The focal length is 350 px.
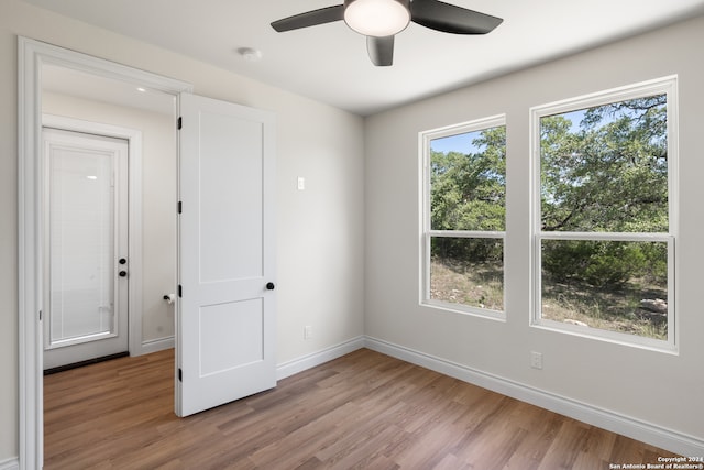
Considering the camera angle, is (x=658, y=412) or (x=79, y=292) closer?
(x=658, y=412)

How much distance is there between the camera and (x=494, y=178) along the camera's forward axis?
3012 millimetres

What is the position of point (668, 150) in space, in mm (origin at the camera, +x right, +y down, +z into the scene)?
(1991, -533, 2195)

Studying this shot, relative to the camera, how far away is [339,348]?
3686mm

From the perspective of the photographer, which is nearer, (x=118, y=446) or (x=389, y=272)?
(x=118, y=446)

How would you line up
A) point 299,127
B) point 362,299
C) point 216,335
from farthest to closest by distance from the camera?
1. point 362,299
2. point 299,127
3. point 216,335

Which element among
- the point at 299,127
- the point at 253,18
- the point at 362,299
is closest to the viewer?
the point at 253,18

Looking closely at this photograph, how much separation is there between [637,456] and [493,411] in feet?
2.73

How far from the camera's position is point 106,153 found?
11.8 feet

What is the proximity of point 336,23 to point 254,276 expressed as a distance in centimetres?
190

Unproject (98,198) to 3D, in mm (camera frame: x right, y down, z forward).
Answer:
(-2598, -372, 3572)

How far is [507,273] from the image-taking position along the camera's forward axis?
2.87 meters

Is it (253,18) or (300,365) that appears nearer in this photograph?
(253,18)

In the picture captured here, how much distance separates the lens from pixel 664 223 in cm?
222

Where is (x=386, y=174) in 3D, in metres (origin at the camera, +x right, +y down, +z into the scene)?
(0.37, -0.65, 3.72)

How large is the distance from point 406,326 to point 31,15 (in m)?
3.58

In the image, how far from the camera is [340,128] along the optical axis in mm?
3678

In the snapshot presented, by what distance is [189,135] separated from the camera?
249cm

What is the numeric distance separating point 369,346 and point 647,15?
350cm

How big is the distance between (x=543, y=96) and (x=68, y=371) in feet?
15.7

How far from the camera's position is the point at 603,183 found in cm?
247

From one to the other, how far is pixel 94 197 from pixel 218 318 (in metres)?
2.12

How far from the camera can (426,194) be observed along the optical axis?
349 cm
